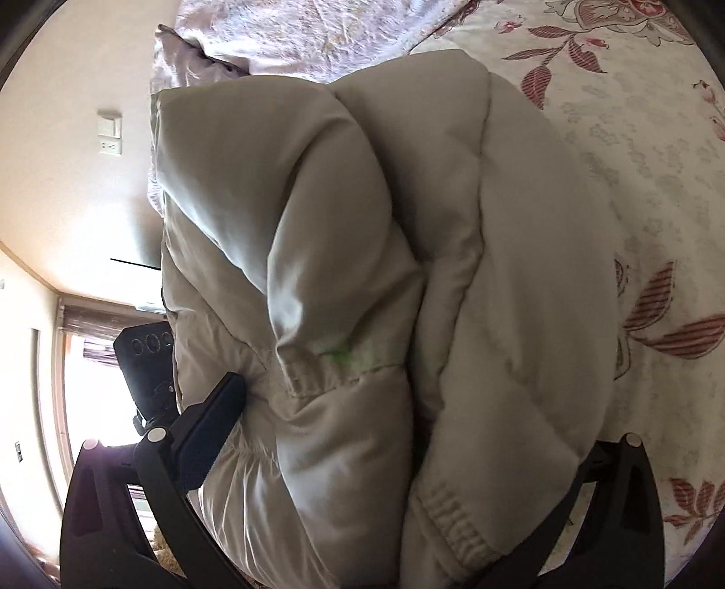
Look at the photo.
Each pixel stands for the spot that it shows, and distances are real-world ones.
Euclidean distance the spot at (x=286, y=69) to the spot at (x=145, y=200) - 85.5cm
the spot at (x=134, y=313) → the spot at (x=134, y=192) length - 249.2cm
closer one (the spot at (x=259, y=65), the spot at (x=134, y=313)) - the spot at (x=259, y=65)
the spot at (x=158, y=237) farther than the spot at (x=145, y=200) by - 19.0cm
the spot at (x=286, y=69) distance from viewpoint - 25.6cm
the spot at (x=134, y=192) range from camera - 69.2cm
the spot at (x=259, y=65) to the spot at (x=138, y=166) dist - 64.2cm
